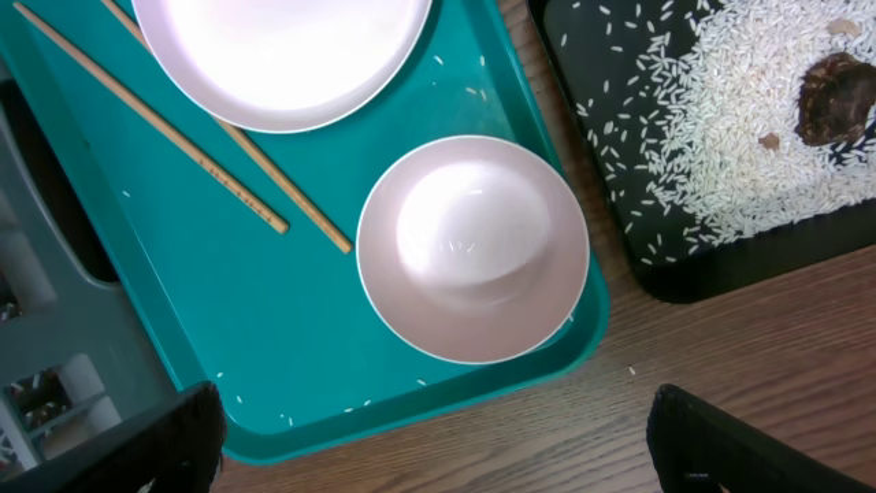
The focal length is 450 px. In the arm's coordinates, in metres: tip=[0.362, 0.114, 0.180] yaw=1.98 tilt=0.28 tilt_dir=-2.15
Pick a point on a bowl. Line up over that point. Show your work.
Bowl: at (472, 245)
Spot straight below the gripper: (482, 244)
Error right in the picture ≈ -0.006 m
Error up in the picture ≈ -0.001 m
Picture right, in the arm's axes = (cos(yaw), sin(yaw)) = (cos(1.98), sin(1.98)) = (-0.398, 0.917)
Picture up, in the arm's axes = (-sin(yaw), cos(yaw)) = (-0.917, -0.398)
Move = error right × picture right + error up × picture up = -0.006 × (-0.398, 0.917) + (-0.001) × (-0.917, -0.398) = (0.003, -0.005) m
New position = tip + move = (0.362, 0.114) + (0.003, -0.005) = (0.365, 0.109) m
Length of the move = √(0.003² + (-0.005)²) = 0.006 m
Lined up already (within 0.02 m)? 0.006 < 0.02, so yes
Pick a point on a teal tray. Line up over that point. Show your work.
Teal tray: at (248, 295)
Spot straight below the gripper: (482, 244)
Error right in the picture ≈ -0.164 m
Error up in the picture ≈ -0.044 m
Picture right, in the arm's axes = (cos(yaw), sin(yaw)) = (cos(1.98), sin(1.98)) = (-0.398, 0.917)
Picture up, in the arm's axes = (-sin(yaw), cos(yaw)) = (-0.917, -0.398)
Move = error right × picture right + error up × picture up = -0.164 × (-0.398, 0.917) + (-0.044) × (-0.917, -0.398) = (0.106, -0.133) m
New position = tip + move = (0.362, 0.114) + (0.106, -0.133) = (0.468, -0.019) m
Length of the move = √(0.106² + (-0.133)²) = 0.170 m
Lined up already (within 0.02 m)? 0.170 ≥ 0.02, so no
